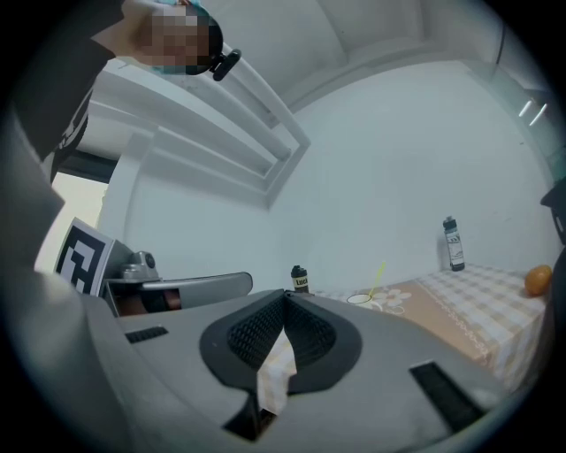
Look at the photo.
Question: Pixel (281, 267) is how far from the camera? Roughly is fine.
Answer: roughly 101 cm

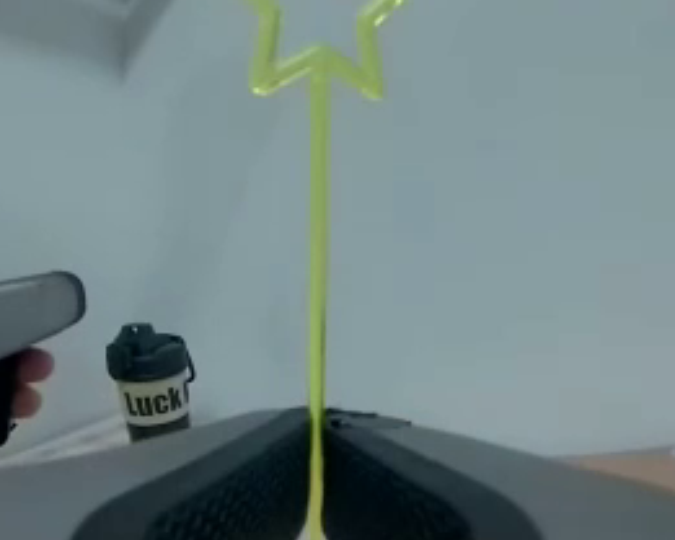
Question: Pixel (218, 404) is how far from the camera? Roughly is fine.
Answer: roughly 66 cm

